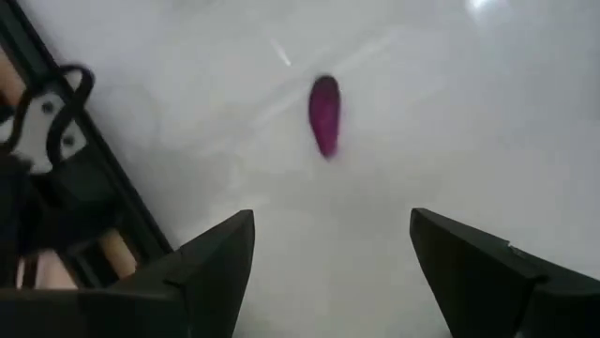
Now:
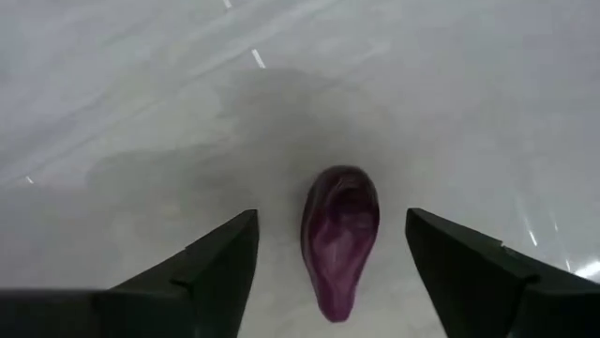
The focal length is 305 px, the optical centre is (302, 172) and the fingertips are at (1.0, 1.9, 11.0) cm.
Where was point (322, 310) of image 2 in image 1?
[322, 153]
